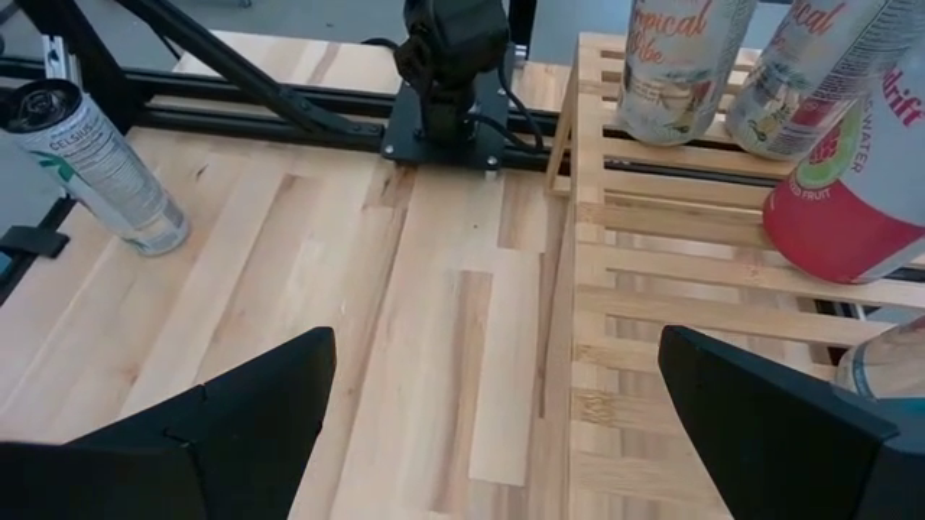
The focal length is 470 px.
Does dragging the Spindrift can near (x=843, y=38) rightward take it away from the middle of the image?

yes

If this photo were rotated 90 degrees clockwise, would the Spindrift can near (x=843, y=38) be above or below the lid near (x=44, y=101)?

below

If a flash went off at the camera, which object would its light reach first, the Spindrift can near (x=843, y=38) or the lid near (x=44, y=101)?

the Spindrift can

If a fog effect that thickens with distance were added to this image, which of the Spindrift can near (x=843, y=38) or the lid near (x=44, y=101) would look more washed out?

the lid

